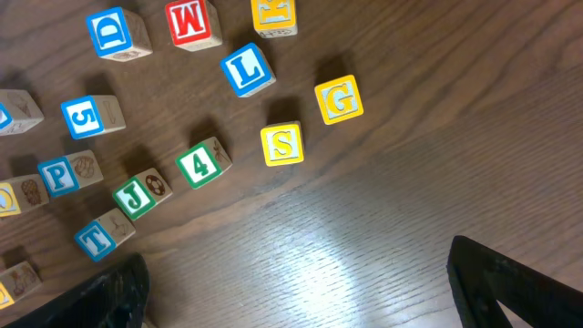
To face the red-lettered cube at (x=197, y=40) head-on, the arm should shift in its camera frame up.
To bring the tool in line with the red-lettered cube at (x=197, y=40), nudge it left.
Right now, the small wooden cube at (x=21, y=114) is eleven inches from the gripper tips.
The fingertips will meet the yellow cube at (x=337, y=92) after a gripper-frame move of one inch right, one inch up and six inches forward.
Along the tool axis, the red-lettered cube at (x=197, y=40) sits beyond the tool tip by six inches.
